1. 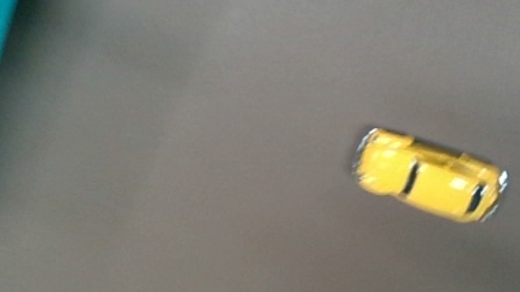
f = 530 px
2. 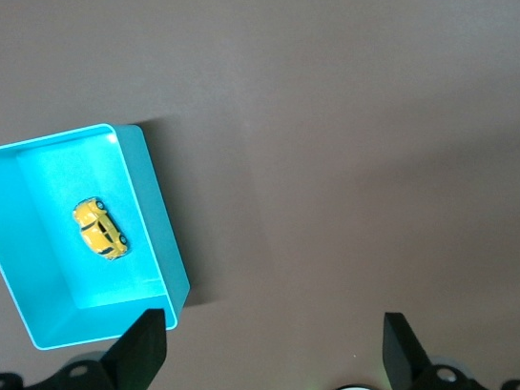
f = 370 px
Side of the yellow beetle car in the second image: left.
